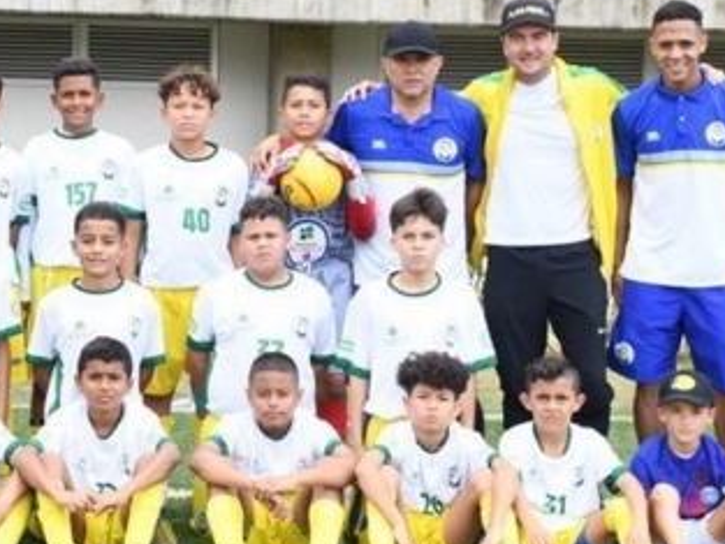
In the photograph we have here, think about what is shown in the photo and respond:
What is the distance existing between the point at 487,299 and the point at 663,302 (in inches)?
27.6

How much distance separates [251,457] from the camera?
8.01m

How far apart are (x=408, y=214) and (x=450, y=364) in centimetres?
63

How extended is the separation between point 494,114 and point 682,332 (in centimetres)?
116

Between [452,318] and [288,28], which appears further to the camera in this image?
[288,28]

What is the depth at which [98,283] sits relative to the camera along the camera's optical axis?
27.5ft

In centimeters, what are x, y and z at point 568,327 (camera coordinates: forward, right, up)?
(883, 83, -22)

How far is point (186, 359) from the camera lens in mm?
8718

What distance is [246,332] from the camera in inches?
327

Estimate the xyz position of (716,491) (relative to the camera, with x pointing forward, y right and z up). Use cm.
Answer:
(811, 131, -81)

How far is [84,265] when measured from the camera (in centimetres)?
832

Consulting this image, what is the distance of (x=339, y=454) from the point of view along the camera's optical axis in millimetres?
7941

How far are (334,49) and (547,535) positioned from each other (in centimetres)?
893

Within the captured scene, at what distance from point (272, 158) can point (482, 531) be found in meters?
1.75

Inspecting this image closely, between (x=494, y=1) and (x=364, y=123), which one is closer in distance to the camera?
(x=364, y=123)

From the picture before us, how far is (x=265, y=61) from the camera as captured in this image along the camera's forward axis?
16361 mm

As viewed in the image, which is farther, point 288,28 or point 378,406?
point 288,28

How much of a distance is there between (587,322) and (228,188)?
1542mm

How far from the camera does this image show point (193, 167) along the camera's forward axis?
8819 mm

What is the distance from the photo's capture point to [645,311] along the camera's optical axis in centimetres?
877

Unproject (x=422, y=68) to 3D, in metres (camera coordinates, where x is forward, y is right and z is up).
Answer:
(8.63, 0.24, 0.80)
